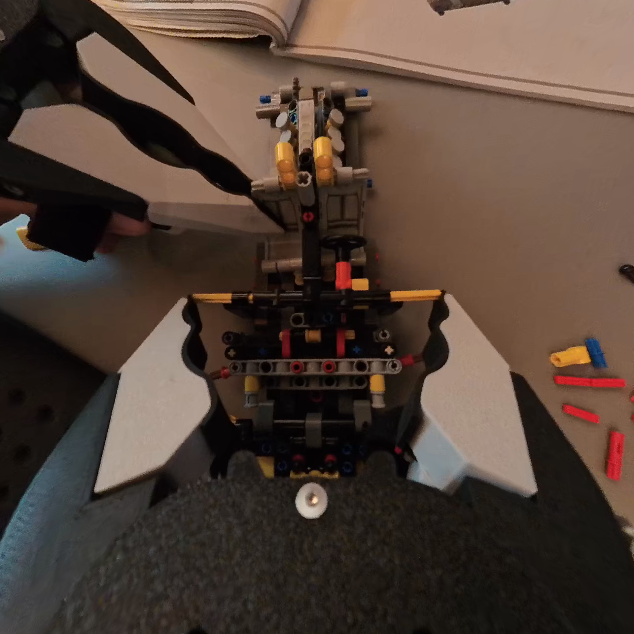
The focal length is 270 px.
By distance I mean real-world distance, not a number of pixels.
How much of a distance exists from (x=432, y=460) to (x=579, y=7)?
0.295 meters

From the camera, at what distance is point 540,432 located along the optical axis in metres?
0.065

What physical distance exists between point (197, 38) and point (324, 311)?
9.34 inches

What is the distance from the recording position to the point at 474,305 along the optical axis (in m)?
0.159

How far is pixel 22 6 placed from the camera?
94 millimetres

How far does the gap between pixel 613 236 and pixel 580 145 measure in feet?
0.197

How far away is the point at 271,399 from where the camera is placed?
0.453ft

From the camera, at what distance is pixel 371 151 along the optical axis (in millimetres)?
177

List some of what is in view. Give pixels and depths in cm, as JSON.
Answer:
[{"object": "cross axle", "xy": [315, 296], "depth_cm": 12.5}]

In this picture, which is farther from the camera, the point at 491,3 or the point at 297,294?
the point at 491,3

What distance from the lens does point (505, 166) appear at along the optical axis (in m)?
0.167

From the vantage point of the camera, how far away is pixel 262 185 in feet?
0.419

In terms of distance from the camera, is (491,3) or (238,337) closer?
(238,337)

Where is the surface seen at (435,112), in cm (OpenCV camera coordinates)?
(7.8, -13.5, 17.6)

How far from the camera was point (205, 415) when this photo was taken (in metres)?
0.069

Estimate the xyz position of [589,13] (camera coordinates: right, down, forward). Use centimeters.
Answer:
(17.5, -19.5, 17.1)

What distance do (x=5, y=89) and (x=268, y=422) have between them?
0.158 meters

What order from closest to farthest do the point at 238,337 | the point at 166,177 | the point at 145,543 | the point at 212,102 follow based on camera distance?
the point at 145,543, the point at 166,177, the point at 238,337, the point at 212,102
